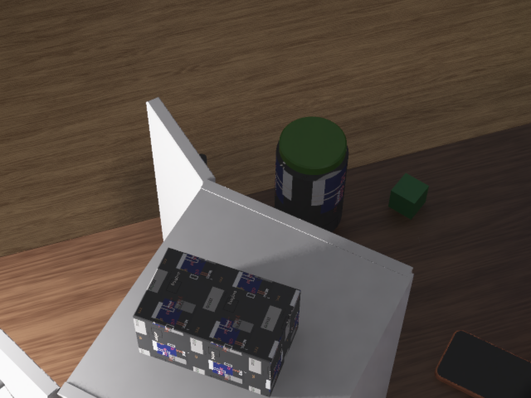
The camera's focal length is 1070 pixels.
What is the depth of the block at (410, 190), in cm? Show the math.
Physical span ≈ 4.6 cm
Endpoints: (399, 211), (417, 180)
Apparent span = √((417 − 399)² + (211 − 180)²) = 36 px
Depth = focal length × physical span ÷ apparent span = 1070 × 4.6 ÷ 36 = 136.7 cm
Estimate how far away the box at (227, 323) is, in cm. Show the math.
Physical span ≈ 12.9 cm
Endpoints: (144, 295), (289, 345)
Apparent span = √((289 − 144)² + (345 − 295)²) = 153 px
Depth = focal length × physical span ÷ apparent span = 1070 × 12.9 ÷ 153 = 90.2 cm
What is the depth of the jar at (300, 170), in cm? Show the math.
Physical span ≈ 8.2 cm
Endpoints: (275, 168), (345, 176)
Apparent span = √((345 − 275)² + (176 − 168)²) = 70 px
Depth = focal length × physical span ÷ apparent span = 1070 × 8.2 ÷ 70 = 125.3 cm
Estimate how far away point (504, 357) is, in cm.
122.2
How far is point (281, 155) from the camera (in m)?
1.227
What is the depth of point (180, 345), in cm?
87.7
